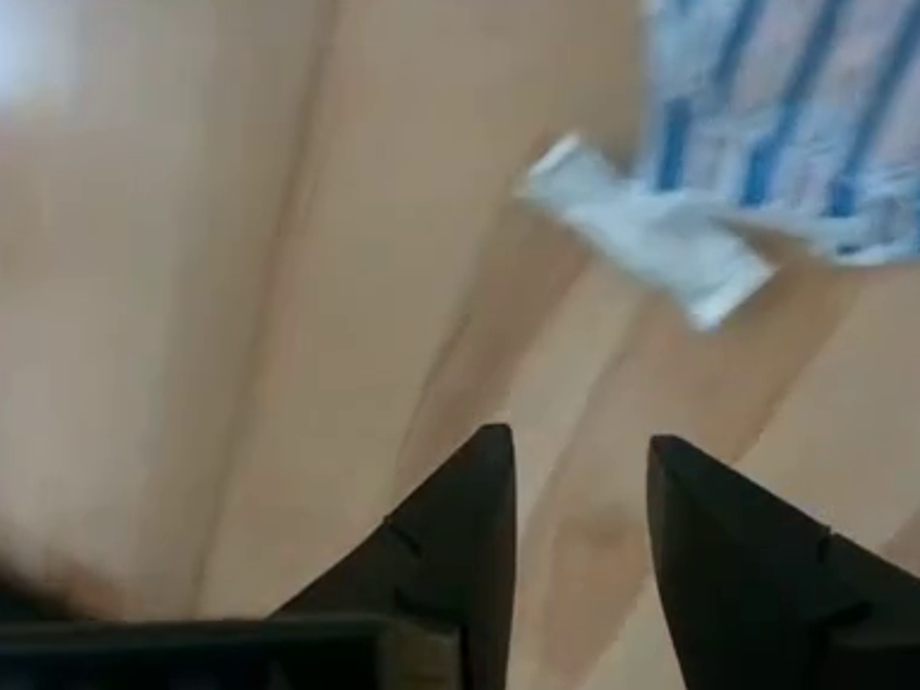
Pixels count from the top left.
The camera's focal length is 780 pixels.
Horizontal and vertical move so the jaws point at the blue-striped packet near (870, 85) in centimeters? Reply in plain English. Move 6.3 cm right and 4.9 cm up to align with the blue-striped packet near (870, 85).
